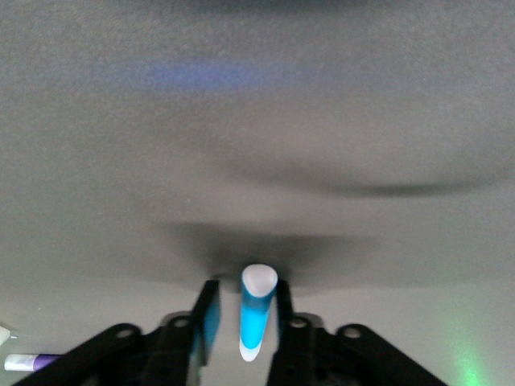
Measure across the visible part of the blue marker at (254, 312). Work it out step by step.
Physical size ~ 1.6 cm
Edges: (239, 312), (269, 313)
Size in pixels = sqrt((269 - 239)**2 + (313 - 312)**2) = 30 px
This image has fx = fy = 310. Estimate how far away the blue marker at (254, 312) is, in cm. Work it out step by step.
Depth = focal length * physical size / size in pixels = 310 * 1.6 / 30 = 16.5 cm
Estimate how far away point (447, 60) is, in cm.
6.3
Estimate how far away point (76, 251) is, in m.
0.136
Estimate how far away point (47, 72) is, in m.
0.070
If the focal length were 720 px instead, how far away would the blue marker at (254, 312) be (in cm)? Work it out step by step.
Depth = focal length * physical size / size in pixels = 720 * 1.6 / 30 = 38.4 cm
